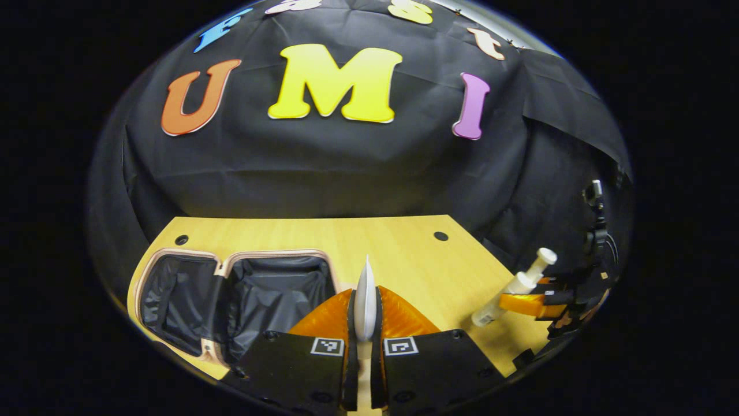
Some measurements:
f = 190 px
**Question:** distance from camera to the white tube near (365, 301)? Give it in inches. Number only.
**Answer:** 4.3

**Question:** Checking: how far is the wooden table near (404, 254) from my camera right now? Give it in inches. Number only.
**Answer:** 18.4

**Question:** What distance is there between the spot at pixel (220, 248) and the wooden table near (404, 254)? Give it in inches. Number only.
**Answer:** 19.7

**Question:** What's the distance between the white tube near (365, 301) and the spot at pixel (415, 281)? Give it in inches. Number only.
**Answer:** 12.7

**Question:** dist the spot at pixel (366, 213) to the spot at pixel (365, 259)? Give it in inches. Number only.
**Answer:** 8.0

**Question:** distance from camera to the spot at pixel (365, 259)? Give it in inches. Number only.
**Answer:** 17.2

